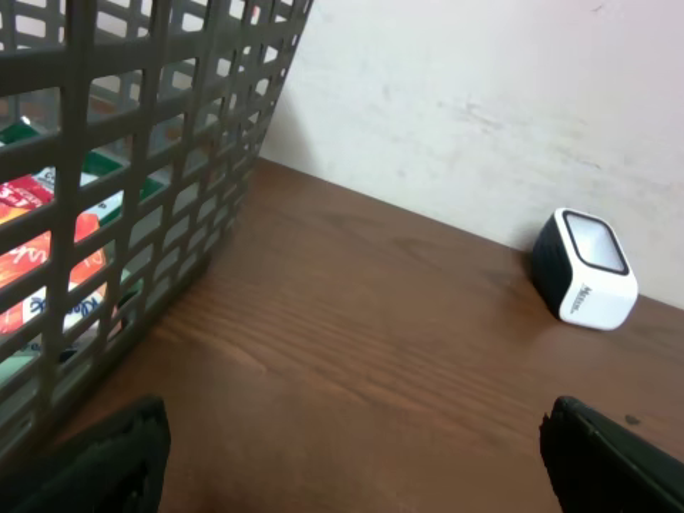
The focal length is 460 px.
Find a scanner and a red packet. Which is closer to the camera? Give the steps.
Scanner: pixel (584, 268), depth ≈ 48.9 cm
Red packet: pixel (20, 193), depth ≈ 29.0 cm
Depths: 29.0 < 48.9
Closer: red packet
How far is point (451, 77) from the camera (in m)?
0.545
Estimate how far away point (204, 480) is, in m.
0.245
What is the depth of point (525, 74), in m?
0.532
